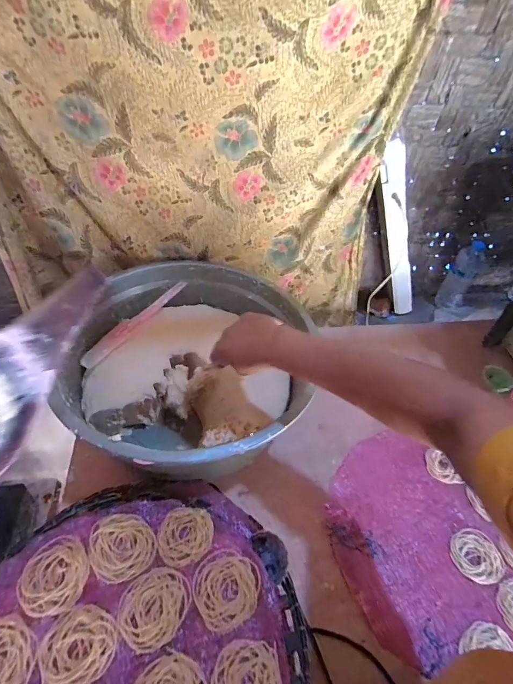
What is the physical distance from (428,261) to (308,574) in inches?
34.04

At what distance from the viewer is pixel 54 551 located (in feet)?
1.489

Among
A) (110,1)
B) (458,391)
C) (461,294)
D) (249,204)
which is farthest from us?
(461,294)

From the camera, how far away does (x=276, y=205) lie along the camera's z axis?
2.275 ft

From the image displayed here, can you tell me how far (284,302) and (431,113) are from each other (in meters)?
0.504

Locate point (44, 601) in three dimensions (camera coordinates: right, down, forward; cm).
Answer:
(-23.6, 28.9, 42.4)

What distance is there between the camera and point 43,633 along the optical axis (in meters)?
0.408

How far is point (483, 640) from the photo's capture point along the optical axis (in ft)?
1.610

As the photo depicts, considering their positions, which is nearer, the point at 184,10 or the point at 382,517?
the point at 184,10

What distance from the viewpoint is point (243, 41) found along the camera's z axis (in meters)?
0.500

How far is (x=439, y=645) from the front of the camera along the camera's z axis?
0.490 metres

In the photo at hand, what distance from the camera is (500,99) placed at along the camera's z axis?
73.3 cm

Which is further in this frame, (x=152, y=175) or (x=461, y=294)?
(x=461, y=294)

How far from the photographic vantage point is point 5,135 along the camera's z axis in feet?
1.809

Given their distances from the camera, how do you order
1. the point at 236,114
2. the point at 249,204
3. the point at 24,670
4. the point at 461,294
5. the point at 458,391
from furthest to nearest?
the point at 461,294 > the point at 249,204 > the point at 236,114 > the point at 24,670 > the point at 458,391

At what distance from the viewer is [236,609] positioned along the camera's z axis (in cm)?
43.2

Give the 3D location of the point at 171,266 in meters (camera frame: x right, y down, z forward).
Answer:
(-0.164, -0.149, 0.713)

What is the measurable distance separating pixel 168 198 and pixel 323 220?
30.5 centimetres

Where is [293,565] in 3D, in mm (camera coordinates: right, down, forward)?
(53, 315, 530)

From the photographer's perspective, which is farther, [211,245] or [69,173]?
[211,245]

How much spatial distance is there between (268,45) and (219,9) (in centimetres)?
7.8

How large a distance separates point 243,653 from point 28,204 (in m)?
0.745

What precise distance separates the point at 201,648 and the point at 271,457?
0.284 m
